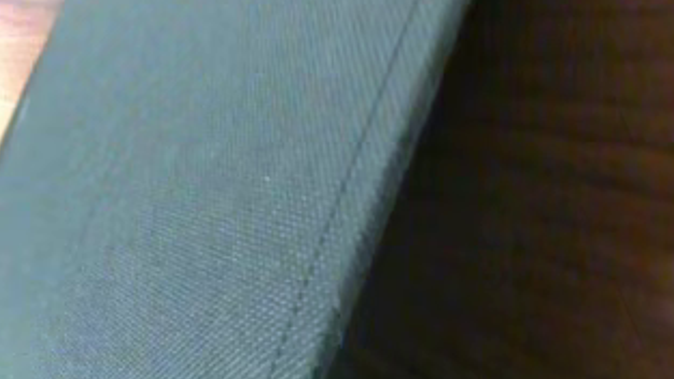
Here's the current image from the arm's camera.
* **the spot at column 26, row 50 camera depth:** 42.6 cm
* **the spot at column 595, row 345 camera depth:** 10.0 cm
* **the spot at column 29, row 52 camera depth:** 42.0 cm
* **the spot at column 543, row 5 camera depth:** 11.5 cm
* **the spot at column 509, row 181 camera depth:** 11.7 cm
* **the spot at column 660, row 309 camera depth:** 9.3 cm
